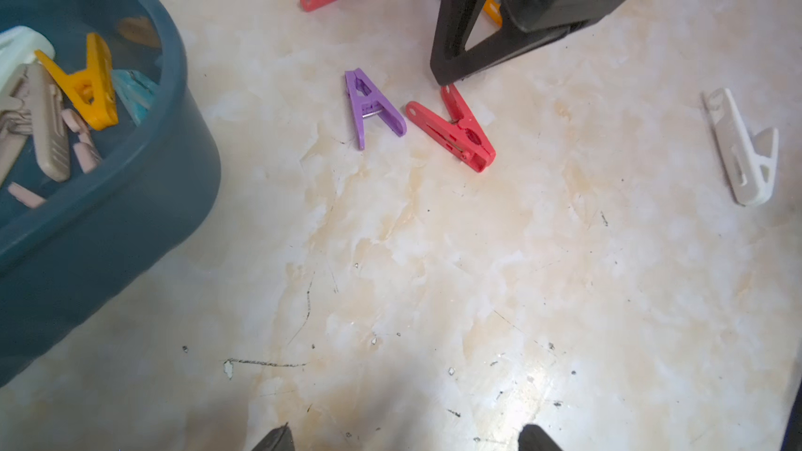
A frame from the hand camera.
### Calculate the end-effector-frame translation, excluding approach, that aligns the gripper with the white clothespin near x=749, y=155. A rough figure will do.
I'd say 223mm right and 59mm up.

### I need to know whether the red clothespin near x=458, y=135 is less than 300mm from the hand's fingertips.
Yes.

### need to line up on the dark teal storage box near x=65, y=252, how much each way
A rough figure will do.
Roughly 105mm left and 48mm up.

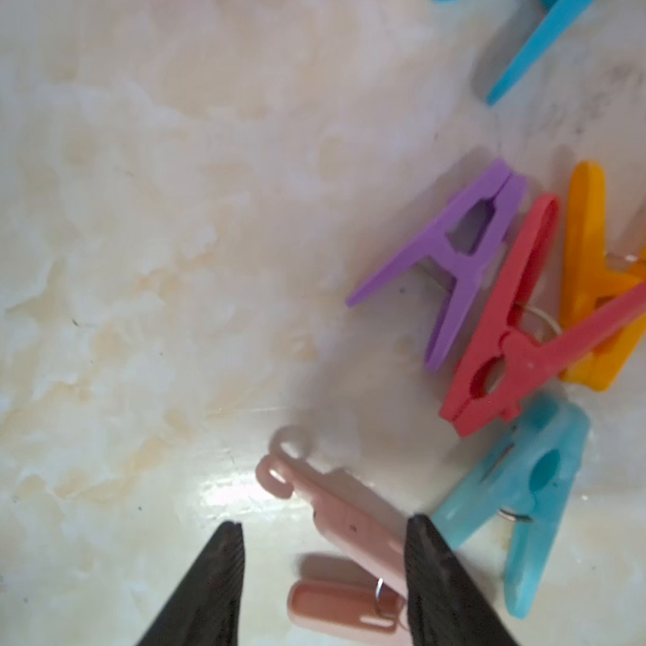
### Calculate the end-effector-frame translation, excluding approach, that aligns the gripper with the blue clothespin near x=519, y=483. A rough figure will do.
I'd say 49mm right and 7mm up.

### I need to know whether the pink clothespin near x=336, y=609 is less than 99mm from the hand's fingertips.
Yes.

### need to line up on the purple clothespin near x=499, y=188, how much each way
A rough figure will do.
Roughly 41mm right and 71mm up.

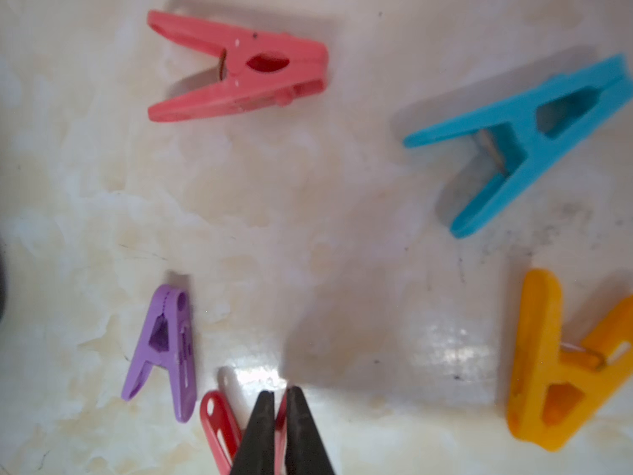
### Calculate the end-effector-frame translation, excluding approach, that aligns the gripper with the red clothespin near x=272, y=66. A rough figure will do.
I'd say 4mm left and 95mm up.

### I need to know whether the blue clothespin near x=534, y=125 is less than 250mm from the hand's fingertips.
Yes.

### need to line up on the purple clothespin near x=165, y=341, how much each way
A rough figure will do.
Roughly 46mm left and 8mm up.

